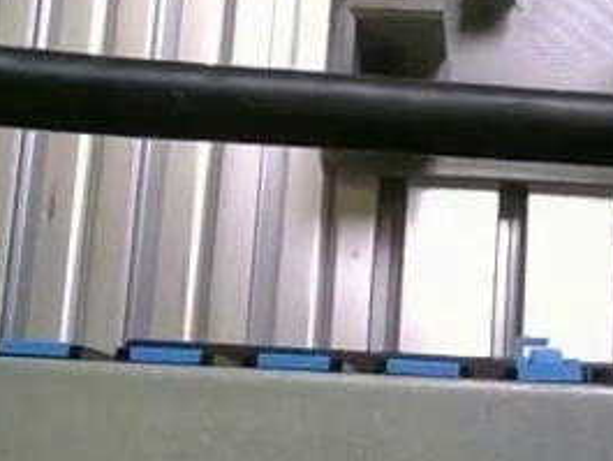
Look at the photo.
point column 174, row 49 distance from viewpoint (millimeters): 320
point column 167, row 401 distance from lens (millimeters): 118
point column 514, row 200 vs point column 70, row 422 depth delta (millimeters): 174
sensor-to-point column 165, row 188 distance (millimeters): 310
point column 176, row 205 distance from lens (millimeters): 308
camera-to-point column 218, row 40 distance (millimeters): 318
